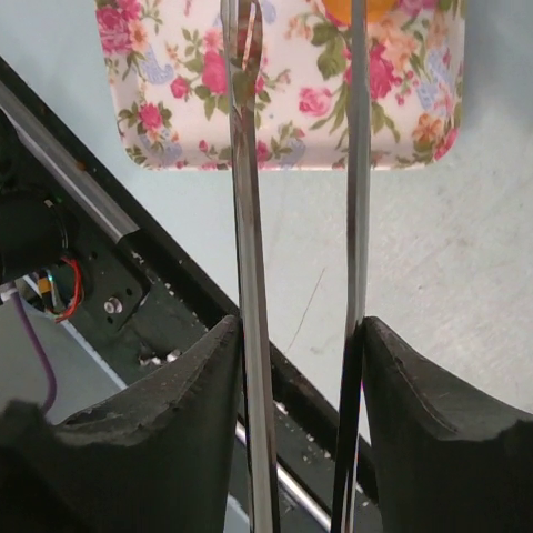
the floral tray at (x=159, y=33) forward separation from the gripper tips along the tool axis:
0.210m
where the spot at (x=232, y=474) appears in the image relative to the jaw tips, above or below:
below
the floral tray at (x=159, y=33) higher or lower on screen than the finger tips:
higher
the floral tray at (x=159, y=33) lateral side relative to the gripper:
left
